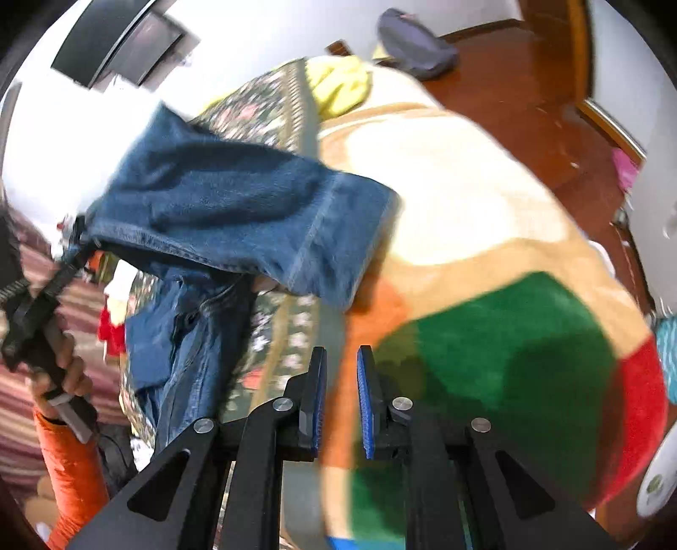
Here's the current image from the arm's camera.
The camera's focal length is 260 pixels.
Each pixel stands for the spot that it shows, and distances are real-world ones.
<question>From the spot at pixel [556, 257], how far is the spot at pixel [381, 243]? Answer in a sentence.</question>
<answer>distance from the spot at pixel [556, 257] to the spot at pixel [381, 243] is roughly 13.3 cm</answer>
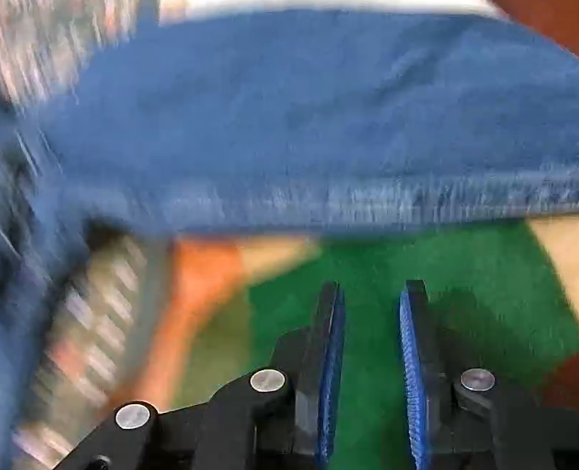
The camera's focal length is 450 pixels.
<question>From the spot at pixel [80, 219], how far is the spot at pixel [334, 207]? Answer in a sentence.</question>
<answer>distance from the spot at pixel [80, 219] to the spot at pixel [334, 207] is roughly 15.5 cm</answer>
